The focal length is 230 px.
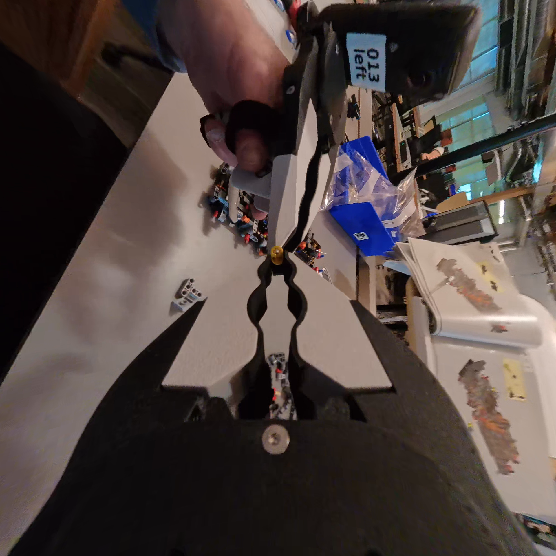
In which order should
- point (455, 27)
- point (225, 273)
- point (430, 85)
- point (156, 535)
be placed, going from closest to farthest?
point (156, 535) → point (455, 27) → point (430, 85) → point (225, 273)

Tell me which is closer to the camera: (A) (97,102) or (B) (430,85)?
(B) (430,85)

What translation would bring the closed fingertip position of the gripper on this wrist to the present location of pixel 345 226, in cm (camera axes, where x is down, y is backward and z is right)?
(-12.4, -48.0, 18.2)

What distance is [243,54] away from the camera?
15.6cm

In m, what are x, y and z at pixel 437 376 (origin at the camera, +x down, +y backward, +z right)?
(0.164, -0.390, 0.266)

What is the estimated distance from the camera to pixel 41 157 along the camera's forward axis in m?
0.213

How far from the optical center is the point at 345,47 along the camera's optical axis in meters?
0.169

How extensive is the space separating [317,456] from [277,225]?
0.419ft

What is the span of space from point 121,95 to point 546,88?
7.292 metres

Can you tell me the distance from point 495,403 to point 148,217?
1.907ft

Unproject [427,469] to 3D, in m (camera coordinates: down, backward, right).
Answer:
(0.037, -0.045, 0.029)

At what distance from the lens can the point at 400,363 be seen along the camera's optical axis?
7.0 centimetres

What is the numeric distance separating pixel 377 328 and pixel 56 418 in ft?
0.745

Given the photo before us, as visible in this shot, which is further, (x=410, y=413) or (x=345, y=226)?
(x=345, y=226)

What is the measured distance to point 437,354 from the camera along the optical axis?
401mm

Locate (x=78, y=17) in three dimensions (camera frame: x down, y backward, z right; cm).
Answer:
(-49.2, -44.0, -37.6)

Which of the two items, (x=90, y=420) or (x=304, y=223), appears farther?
(x=304, y=223)

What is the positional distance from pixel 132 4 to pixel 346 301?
26.5 cm

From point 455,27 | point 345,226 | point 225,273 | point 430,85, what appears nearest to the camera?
point 455,27

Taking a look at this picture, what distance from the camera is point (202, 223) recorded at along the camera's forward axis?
0.287 meters

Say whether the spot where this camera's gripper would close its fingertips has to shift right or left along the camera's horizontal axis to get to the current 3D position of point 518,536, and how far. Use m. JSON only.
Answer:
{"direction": "right", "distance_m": 0.041}

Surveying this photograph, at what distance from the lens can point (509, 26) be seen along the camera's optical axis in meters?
4.513

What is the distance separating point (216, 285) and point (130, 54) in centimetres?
121.8

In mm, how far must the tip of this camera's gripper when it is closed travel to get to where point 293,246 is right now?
29

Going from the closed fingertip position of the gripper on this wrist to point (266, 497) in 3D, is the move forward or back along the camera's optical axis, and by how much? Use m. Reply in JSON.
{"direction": "back", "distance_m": 0.111}

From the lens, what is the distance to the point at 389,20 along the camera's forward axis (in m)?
0.146

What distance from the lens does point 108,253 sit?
8.11 inches
